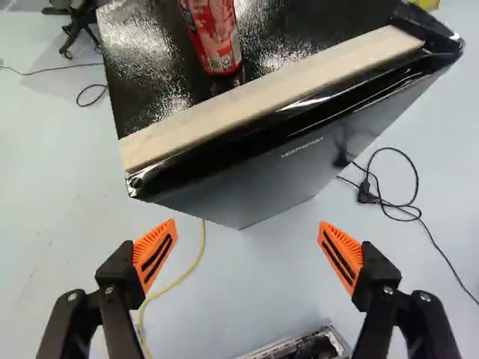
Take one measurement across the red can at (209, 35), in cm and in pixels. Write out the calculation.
Real size ≈ 5.7 cm
Edge pixels: (192, 39), (237, 31)
Apparent size = sqrt((237 - 192)^2 + (39 - 31)^2) = 46 px
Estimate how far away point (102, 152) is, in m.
1.202
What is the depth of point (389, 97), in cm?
23.9
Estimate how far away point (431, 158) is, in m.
0.977
